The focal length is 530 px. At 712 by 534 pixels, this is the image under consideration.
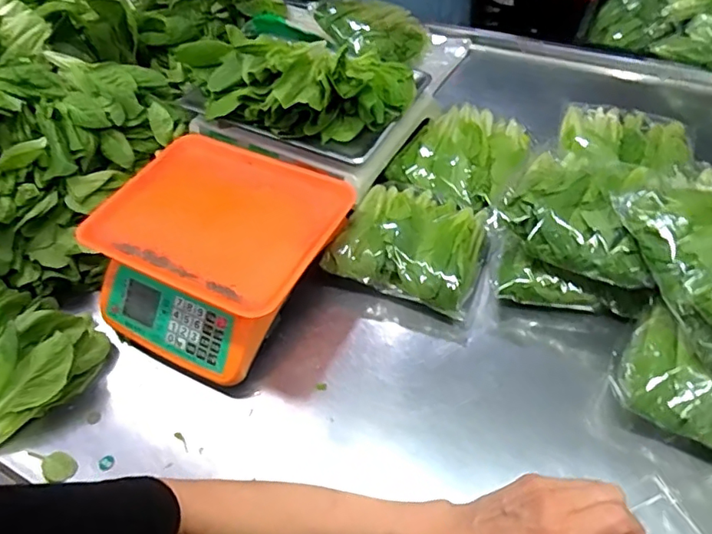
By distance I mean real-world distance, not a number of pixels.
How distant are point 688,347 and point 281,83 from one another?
59.2cm

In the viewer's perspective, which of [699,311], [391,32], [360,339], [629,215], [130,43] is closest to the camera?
[699,311]

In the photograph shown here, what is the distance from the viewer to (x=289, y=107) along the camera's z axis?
729 millimetres

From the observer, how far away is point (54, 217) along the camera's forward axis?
736 millimetres

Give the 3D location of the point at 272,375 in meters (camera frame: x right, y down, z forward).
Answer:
(-0.103, 0.134, 0.653)

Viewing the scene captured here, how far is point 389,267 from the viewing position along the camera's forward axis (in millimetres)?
683

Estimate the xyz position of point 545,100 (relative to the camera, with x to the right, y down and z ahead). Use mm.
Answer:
(353, -310, 981)

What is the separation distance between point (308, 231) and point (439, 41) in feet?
2.049

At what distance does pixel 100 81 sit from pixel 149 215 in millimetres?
285

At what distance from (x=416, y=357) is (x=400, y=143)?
34.0cm

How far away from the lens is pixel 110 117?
792mm

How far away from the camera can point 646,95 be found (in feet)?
3.275

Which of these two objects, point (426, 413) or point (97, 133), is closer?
point (426, 413)

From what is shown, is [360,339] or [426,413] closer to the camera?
[426,413]

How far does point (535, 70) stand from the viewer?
1.022m

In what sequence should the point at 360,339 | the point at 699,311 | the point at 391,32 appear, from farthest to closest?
the point at 391,32
the point at 360,339
the point at 699,311

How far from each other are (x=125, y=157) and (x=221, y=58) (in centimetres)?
21.8

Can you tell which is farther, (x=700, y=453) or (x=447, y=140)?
(x=447, y=140)

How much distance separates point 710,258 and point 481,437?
30.5cm

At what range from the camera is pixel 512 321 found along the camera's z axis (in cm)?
69.9

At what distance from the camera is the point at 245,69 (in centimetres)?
78.8

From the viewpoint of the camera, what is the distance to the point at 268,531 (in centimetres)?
37.1

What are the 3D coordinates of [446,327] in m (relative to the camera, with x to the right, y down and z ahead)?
(0.119, 0.080, 0.691)
